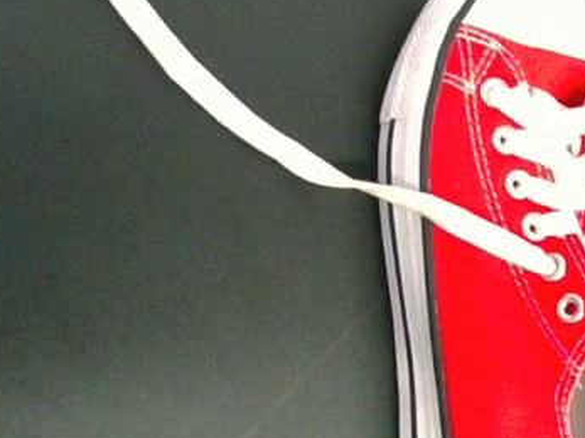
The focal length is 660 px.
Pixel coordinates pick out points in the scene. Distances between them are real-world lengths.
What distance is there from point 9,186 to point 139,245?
37mm

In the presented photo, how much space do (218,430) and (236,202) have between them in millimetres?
71

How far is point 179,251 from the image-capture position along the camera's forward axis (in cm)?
20.7

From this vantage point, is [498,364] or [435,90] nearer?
[498,364]

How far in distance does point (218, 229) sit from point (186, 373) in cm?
4.5

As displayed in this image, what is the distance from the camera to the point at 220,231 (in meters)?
0.214

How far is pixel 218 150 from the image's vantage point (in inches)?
8.62

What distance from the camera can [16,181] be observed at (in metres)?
0.193

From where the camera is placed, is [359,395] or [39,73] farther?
[359,395]

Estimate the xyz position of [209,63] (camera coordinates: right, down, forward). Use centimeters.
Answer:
(-2.6, -5.0, 22.4)

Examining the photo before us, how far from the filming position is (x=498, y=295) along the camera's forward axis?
21.2cm

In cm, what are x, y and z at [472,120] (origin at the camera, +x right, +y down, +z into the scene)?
(6.2, -3.4, 22.4)

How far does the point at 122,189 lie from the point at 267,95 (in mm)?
59

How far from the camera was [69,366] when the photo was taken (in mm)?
189

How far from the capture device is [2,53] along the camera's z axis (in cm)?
19.8

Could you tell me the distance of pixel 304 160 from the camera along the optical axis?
0.750 feet

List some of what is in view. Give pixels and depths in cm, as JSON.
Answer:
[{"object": "sneaker", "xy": [506, 395], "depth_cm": 20.0}]

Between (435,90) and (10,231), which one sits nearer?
(10,231)
